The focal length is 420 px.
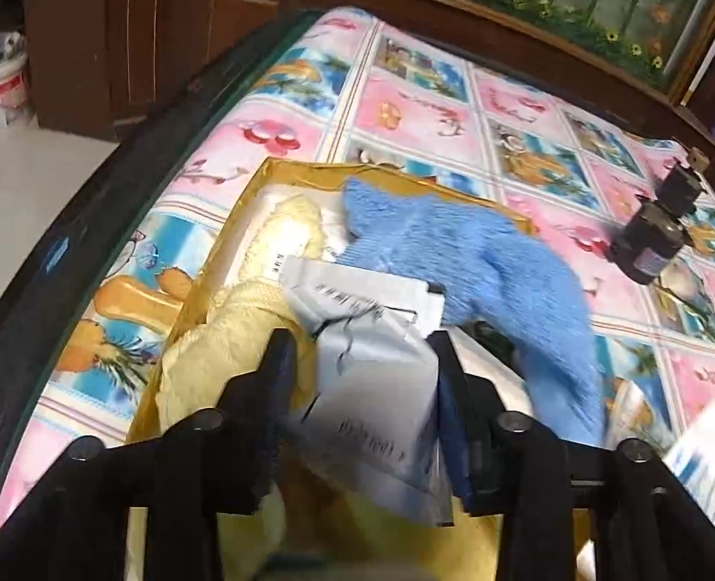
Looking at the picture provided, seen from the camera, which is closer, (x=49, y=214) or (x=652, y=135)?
(x=49, y=214)

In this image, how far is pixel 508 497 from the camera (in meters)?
0.070

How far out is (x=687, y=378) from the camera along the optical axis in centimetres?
27.6

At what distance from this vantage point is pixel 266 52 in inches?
16.08

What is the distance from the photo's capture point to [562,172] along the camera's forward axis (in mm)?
429

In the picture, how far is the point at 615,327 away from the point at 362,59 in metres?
0.402

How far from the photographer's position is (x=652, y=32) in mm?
1025

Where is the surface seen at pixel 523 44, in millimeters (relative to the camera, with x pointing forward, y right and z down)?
(1084, 528, -758)

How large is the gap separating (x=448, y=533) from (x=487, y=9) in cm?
136.4

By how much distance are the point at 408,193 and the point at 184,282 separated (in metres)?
0.149

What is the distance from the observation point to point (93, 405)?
16.6cm

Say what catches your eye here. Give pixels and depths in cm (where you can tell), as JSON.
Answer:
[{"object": "crumpled white packet", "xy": [378, 404]}, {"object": "dark bottle", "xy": [653, 233], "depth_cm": 30.2}, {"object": "table", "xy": [433, 102], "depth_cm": 44.3}, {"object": "fuzzy blue cloth", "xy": [474, 260], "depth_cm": 16.7}, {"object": "open yellow cardboard box", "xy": [297, 173], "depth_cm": 26.4}, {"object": "pale yellow knit cloth", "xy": [228, 336], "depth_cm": 14.7}]

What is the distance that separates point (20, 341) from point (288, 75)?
33.7 cm

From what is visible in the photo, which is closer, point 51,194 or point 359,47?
point 359,47

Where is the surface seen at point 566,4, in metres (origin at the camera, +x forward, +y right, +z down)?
(1.035, 0.704, -0.927)

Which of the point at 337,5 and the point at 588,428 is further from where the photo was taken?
the point at 337,5

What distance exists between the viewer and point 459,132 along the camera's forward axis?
41.3 centimetres

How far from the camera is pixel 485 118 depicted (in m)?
0.457
